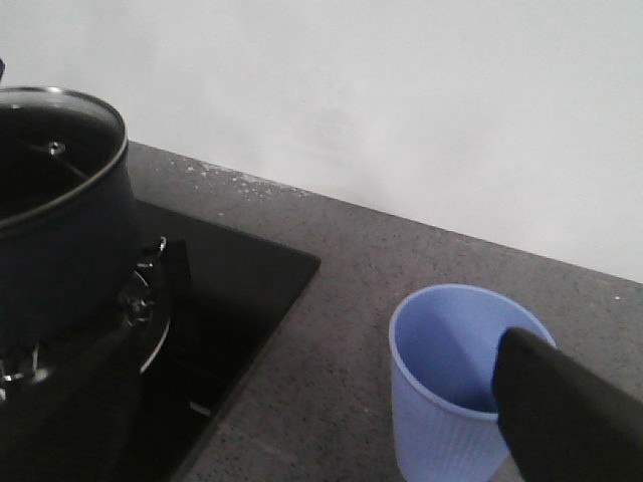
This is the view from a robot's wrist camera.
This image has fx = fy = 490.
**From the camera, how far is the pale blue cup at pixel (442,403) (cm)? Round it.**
Its depth is about 22 centimetres.

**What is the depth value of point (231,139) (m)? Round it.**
0.55 metres or so.

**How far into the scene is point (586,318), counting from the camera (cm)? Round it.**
41 centimetres from the camera.

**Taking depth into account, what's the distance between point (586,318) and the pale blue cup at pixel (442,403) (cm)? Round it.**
approx 25 centimetres

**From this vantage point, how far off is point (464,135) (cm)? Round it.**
Close to 43 centimetres.

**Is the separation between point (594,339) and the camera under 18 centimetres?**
no

